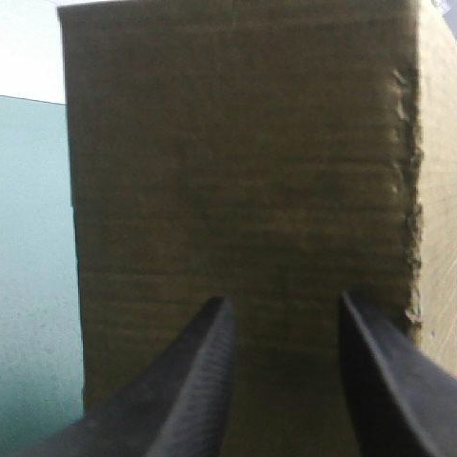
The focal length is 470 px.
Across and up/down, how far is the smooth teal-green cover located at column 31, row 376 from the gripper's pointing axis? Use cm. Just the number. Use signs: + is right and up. [-20.7, -20.2]
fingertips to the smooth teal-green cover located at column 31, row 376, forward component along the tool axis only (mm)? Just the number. 221
